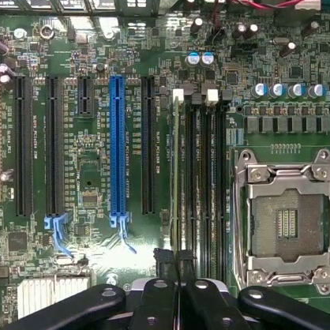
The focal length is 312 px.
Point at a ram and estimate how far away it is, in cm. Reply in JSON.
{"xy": [175, 180], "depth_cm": 20.9}
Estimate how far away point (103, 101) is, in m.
0.210
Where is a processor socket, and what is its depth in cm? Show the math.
Location: (290, 223)
Endpoints: (290, 164), (290, 284)
Apparent size = 284 − 164 = 120 px
Real size ≈ 8.4 cm
Depth = focal length × real size ÷ apparent size = 312 × 8.4 ÷ 120 = 21.8 cm
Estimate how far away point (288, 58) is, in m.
0.219
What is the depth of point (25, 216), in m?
0.200
